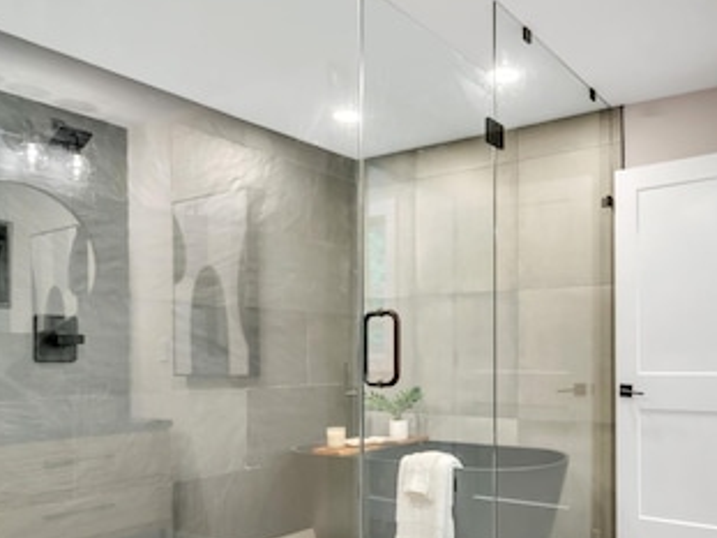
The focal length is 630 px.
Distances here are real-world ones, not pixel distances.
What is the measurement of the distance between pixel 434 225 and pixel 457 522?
1337 mm

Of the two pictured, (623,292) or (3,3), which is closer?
(3,3)

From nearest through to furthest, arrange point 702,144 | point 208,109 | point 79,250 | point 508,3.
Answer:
point 79,250 < point 208,109 < point 508,3 < point 702,144

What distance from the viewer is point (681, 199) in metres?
3.15

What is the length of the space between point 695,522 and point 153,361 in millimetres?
2662

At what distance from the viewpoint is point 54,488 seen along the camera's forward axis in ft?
6.14

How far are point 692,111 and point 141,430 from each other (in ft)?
10.2

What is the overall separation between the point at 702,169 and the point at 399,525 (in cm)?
232

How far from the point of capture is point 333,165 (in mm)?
2432

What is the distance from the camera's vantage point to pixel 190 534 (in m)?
2.07

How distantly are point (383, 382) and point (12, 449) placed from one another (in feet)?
3.93

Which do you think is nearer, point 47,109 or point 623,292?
point 47,109

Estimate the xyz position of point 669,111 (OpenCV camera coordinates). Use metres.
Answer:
(1.76, -0.89, 3.43)

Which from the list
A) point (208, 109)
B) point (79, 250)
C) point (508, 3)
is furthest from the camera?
point (508, 3)

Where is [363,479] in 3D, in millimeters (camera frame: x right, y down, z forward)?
(23, 746, 2228)

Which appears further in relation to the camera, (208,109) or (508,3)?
(508,3)

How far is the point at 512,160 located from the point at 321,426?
169 centimetres

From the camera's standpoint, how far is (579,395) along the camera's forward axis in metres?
3.34

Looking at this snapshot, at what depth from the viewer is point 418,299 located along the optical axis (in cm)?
278

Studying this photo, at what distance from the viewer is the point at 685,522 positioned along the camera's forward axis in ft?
9.53

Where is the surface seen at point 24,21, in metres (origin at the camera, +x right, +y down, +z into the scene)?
(-0.85, -0.63, 2.05)

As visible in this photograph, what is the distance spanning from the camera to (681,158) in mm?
3328

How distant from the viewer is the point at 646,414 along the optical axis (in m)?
3.16
